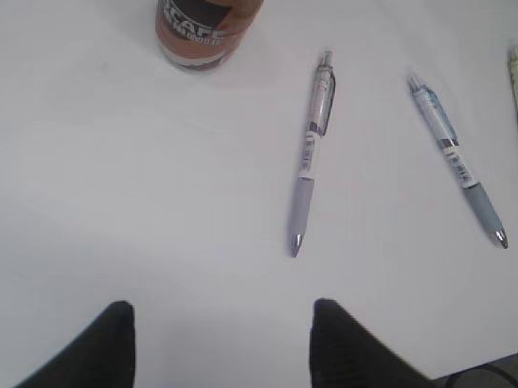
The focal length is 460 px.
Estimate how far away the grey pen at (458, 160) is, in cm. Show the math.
Real size ≈ 14.1 cm
Edges: (413, 75), (504, 247)
Apparent size = √((504 - 413)² + (247 - 75)²) = 195 px
Depth = focal length × real size / apparent size = 460 × 14.1 / 195 = 33.3 cm
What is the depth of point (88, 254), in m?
0.280
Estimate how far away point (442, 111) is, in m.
0.338
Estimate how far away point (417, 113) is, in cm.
33.6
